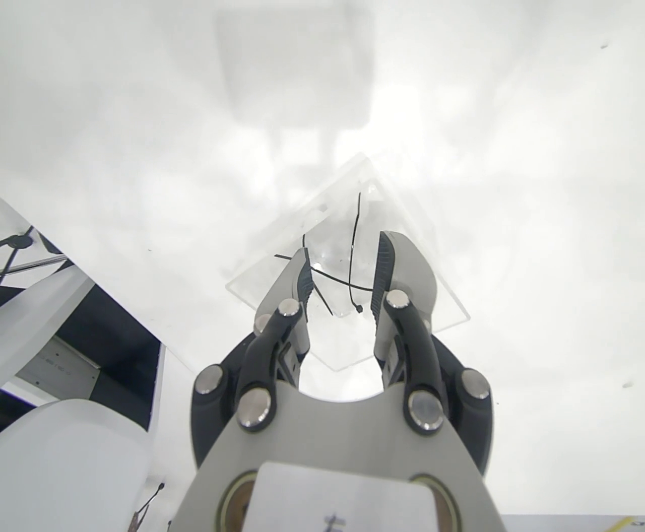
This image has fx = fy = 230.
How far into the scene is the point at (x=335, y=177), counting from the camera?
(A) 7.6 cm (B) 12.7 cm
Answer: B
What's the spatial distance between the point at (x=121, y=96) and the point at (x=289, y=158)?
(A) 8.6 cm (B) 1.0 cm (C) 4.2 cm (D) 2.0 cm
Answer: A
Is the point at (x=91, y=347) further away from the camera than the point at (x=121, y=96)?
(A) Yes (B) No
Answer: A
